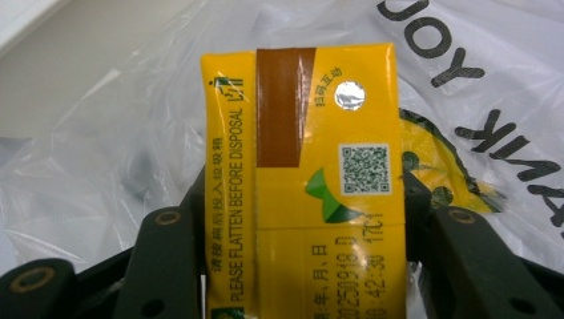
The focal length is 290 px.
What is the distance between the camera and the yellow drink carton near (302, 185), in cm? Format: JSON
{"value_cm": 7.0}

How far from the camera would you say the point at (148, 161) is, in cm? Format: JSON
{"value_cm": 17.4}

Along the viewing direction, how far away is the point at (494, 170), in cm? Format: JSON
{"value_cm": 16.9}

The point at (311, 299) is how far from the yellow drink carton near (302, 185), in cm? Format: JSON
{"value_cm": 2.7}

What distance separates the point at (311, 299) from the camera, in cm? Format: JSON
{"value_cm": 6.8}

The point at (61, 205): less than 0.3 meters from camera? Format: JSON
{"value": true}

